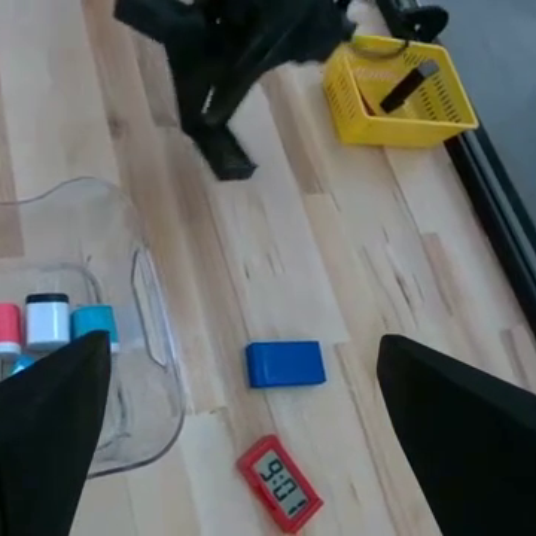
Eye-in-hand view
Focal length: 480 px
Horizontal alignment with the little red clock @ (274,481) requires moving which way, left or right? right
Does the TCP fall short of the little red clock @ (274,481) after 30 cm along its heading? Write 1 for yes and 0 for no. 0
From the fingertips, how far forward (along the gripper axis) is the blue block @ (285,364) in cm? Just the number. 24.3
Determine the vertical component, in the gripper camera image, of the blue block @ (285,364)'s offset from the gripper's pointing line. Answer in cm. Just the number. Use signs: + is up. -15.2
Determine, in the wrist camera frame, whether the TCP must shift up or down to point straight at the little red clock @ (274,481). down
